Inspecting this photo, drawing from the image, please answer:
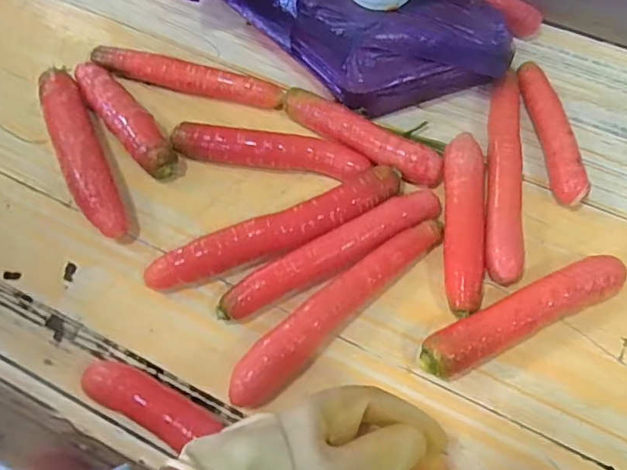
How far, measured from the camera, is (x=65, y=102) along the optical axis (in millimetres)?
614

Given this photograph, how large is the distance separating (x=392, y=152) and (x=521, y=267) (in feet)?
0.578

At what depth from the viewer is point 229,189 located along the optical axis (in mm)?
559

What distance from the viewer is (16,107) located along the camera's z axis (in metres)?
0.661

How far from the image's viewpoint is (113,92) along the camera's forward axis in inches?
24.18

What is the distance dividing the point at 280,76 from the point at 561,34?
0.377 meters

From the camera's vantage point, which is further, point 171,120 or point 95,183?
point 171,120

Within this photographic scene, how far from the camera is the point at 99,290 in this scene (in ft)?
1.768

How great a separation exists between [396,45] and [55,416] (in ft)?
1.613

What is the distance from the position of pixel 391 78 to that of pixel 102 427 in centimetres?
43.3

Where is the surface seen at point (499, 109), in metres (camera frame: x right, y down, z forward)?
(0.218, -0.147, 0.584)

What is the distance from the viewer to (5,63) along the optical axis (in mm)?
696

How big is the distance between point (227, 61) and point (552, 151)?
420 millimetres

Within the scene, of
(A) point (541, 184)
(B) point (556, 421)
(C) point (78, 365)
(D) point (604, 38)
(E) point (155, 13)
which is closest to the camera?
(B) point (556, 421)

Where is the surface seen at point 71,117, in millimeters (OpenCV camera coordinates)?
(-259, -131, 603)

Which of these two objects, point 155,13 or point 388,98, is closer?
point 388,98

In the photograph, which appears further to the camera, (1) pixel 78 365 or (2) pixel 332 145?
(2) pixel 332 145

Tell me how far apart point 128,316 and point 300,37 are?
36.7 centimetres

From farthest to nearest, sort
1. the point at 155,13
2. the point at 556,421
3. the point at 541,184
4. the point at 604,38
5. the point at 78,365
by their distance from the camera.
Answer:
the point at 155,13
the point at 604,38
the point at 541,184
the point at 78,365
the point at 556,421

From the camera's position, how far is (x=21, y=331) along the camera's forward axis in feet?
1.751

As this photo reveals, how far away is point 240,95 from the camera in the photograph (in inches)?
24.73

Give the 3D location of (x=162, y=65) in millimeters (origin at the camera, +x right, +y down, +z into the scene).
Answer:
(-177, -204, 641)

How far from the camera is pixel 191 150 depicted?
57.6 centimetres
